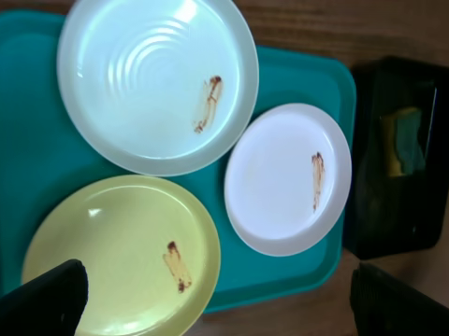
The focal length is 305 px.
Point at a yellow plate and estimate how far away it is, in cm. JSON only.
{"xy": [120, 252], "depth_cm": 30.9}
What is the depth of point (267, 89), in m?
0.36
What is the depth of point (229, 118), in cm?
32.9
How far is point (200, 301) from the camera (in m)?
0.34
